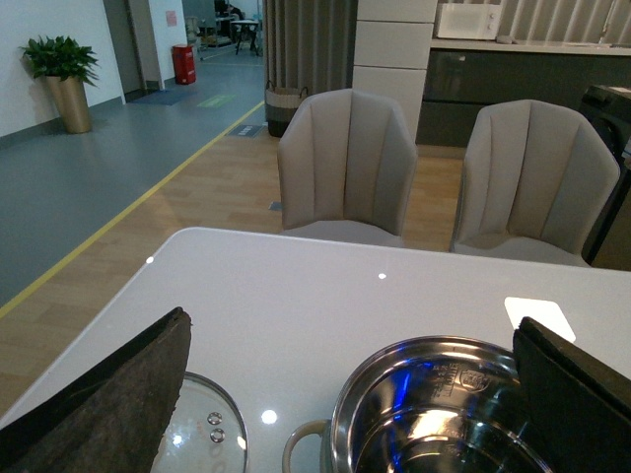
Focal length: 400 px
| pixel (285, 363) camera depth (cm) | 55 |
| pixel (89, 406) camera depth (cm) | 7 |
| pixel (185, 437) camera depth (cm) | 45 |
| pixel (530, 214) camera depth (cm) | 136 |
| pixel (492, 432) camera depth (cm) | 39 |
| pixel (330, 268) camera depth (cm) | 76 |
